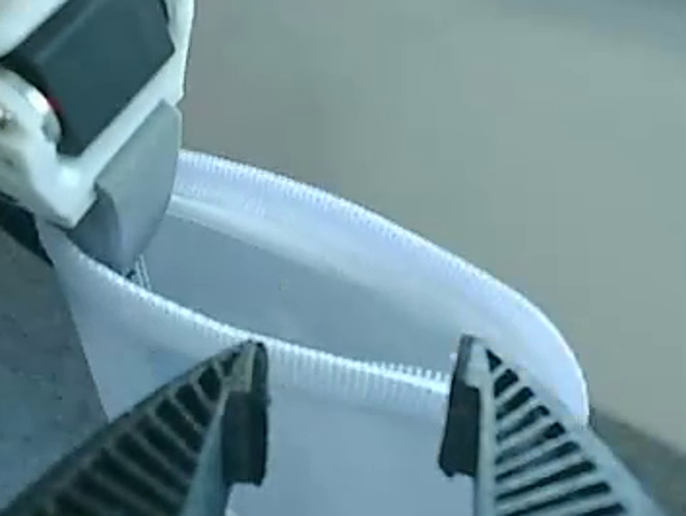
Question: How far into the scene is the spot at x=615, y=315, counting from the camera? Tell me briefly.
Answer: In camera coordinates, the spot at x=615, y=315 has a depth of 49 centimetres.

Question: depth of the spot at x=621, y=216
Tell me briefly.
Answer: The estimated depth of the spot at x=621, y=216 from the camera is 47 centimetres.

Question: Looking at this photo, what's the depth of the spot at x=601, y=142? Tell me briefly.
Answer: From the viewpoint of this photo, the spot at x=601, y=142 is 46 centimetres away.

